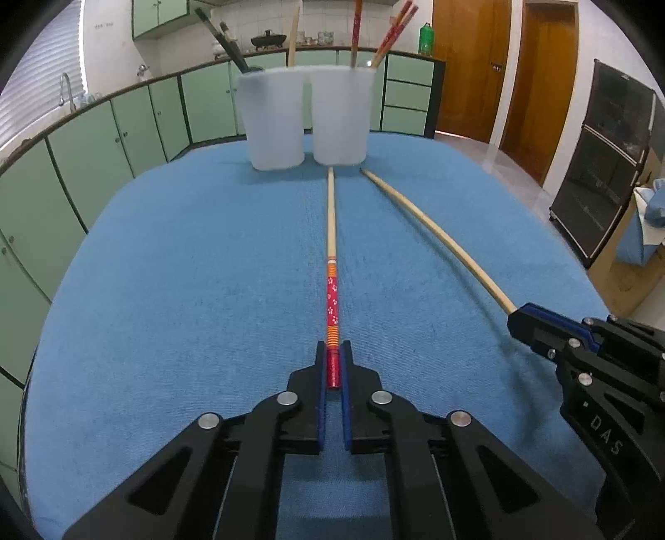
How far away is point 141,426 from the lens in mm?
95

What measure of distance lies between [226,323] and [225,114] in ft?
7.137

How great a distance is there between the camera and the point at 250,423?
0.203ft

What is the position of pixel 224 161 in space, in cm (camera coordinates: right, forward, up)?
(-14.7, 30.0, 16.6)

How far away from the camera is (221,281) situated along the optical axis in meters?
0.164

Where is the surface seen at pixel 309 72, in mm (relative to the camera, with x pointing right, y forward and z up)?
(-22, 186, 207)

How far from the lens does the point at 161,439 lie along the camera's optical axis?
0.094 metres

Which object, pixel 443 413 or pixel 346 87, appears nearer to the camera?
pixel 443 413

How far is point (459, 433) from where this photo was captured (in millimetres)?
55

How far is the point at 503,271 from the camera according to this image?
177mm

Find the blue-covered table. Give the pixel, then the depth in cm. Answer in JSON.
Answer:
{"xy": [166, 270], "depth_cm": 17.0}

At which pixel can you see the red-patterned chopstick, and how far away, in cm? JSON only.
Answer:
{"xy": [331, 233], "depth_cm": 18.8}

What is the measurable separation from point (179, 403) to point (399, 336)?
0.130 metres

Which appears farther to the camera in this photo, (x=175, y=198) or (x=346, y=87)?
(x=175, y=198)

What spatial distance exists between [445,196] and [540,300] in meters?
0.148

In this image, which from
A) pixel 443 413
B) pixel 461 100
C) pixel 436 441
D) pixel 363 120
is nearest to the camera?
pixel 436 441

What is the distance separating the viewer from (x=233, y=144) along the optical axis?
34.4cm

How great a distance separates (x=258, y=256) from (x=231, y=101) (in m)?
2.087

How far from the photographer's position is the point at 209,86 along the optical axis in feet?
4.560
